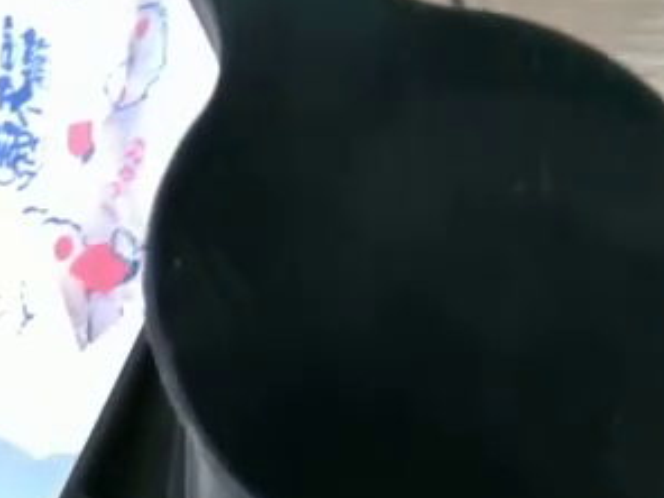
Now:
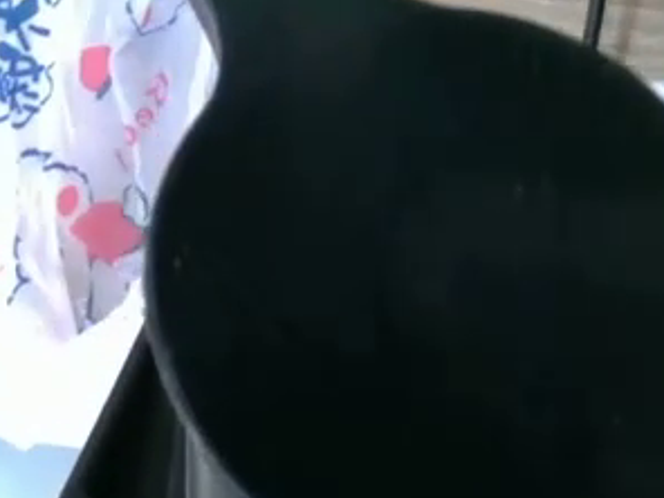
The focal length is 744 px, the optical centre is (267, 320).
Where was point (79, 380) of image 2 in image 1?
[96, 377]
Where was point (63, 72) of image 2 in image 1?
[55, 143]
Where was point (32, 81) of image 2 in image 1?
[30, 151]
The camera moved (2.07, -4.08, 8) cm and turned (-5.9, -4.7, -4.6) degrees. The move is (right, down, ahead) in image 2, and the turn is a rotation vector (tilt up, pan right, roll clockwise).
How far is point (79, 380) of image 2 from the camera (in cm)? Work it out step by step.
In image 1: (96, 377)
Lens distortion: small
With the camera's turn undone = (96, 377) rotated by (5.9, 4.7, 4.6) degrees = (159, 289)
Shift in y = 289 - 380 = -91 px
Pixels from centre = 289 - 320 = -31 px
Depth = (focal length · move down - pixels from centre · move ahead) / shift = (744 · (-4.08) - (-31) · 8) / (-91) = (-3035.52 - (-248)) / (-91) = -2787.52 / (-91) = 30.6 cm
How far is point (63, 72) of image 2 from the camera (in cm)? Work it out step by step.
In image 1: (55, 143)
Lens distortion: small
With the camera's turn undone = (55, 143) rotated by (5.9, 4.7, 4.6) degrees = (132, 50)
Shift in x = 132 - 63 = 69 px
Pixels from centre = 132 - 267 = -135 px
Depth = (focal length · move right - pixels from centre · move ahead) / shift = (744 · 2.07 - (-135) · 8) / 69 = (1540.08 - (-1080)) / 69 = 2620.08 / 69 = 38.0 cm
